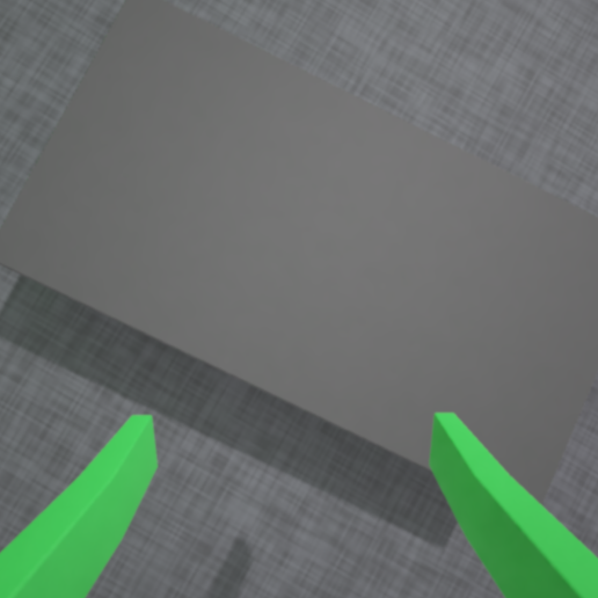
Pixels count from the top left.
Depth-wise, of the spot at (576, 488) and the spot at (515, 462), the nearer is the spot at (515, 462).
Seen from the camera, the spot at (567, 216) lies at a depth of 16.0 cm.
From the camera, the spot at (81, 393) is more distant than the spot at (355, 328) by 3.1 cm.
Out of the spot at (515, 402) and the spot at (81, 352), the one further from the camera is the spot at (81, 352).
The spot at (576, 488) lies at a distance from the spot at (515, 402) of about 8.7 cm.
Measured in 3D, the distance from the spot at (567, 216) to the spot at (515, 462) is 10.2 cm.
